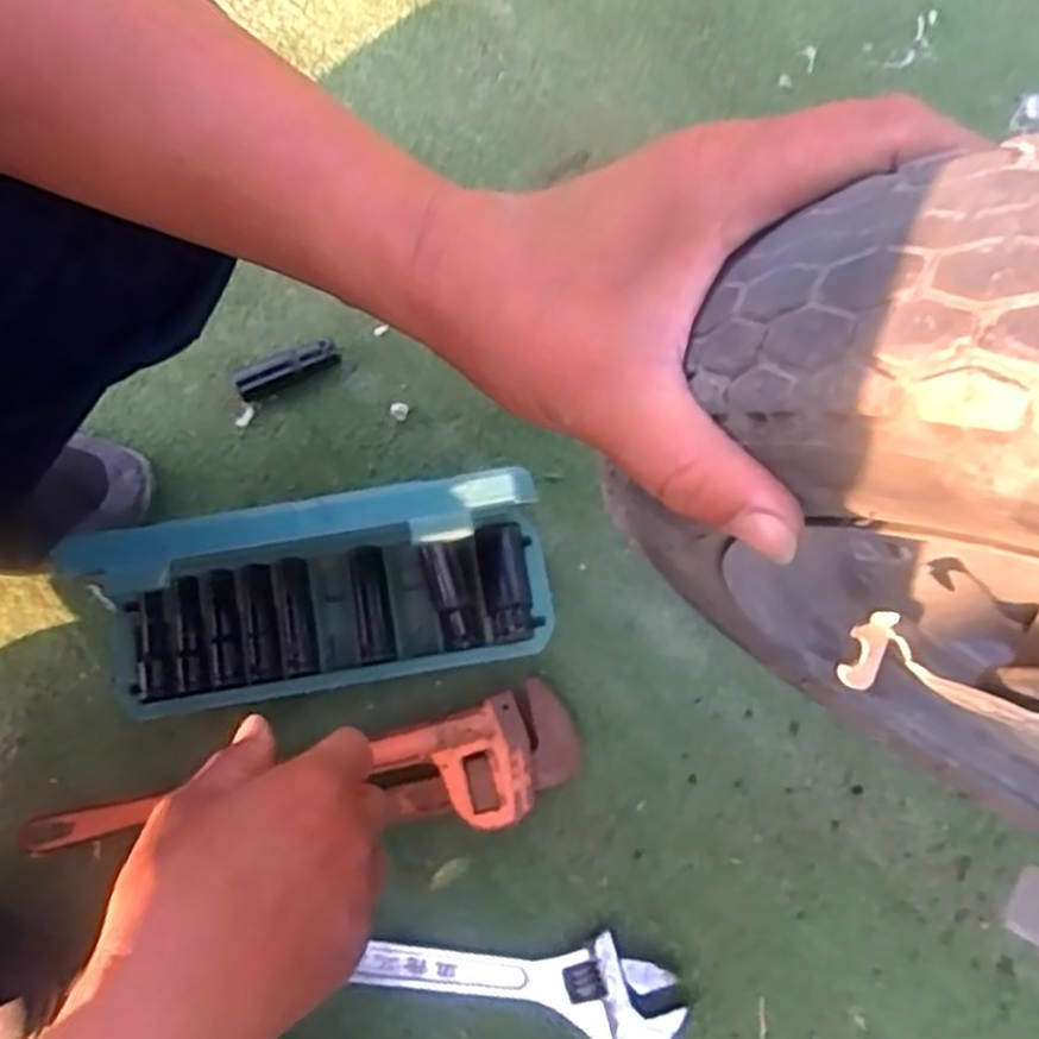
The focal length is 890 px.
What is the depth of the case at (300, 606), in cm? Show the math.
Edge pixels: (53, 569), (535, 489)
Physical span: about 30.8 cm
Span in the image = sqrt((535 - 53)^2 + (569 - 489)^2) = 489 px
Depth = focal length * physical span / span in the image = 890 * 30.8 / 489 = 56.1 cm
